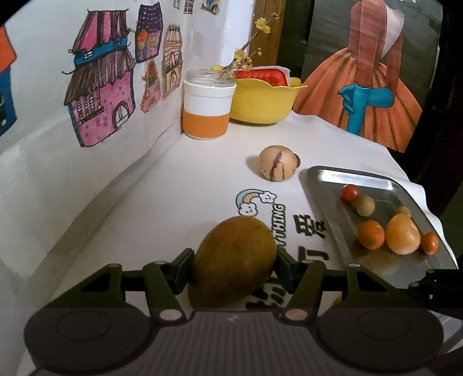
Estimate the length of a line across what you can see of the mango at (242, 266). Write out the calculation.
Actual span: about 4.9 cm
Edges: (195, 255), (271, 273)
Span in pixels = sqrt((271 - 195)^2 + (273 - 255)^2) = 78 px
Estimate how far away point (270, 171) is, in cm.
25.7
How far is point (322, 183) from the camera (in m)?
0.285
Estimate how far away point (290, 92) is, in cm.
34.7
